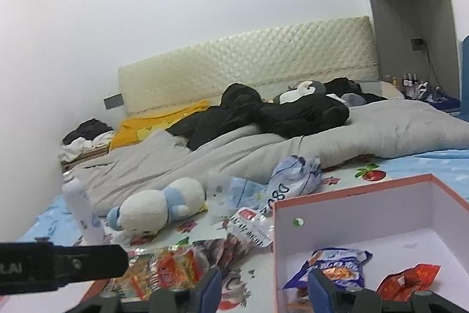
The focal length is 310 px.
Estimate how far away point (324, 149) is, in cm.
88.3
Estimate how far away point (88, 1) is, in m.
1.760
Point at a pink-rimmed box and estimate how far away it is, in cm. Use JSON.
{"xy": [411, 222], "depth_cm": 55.6}
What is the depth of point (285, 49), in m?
1.920
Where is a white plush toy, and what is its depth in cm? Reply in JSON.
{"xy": [147, 210], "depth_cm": 70.7}
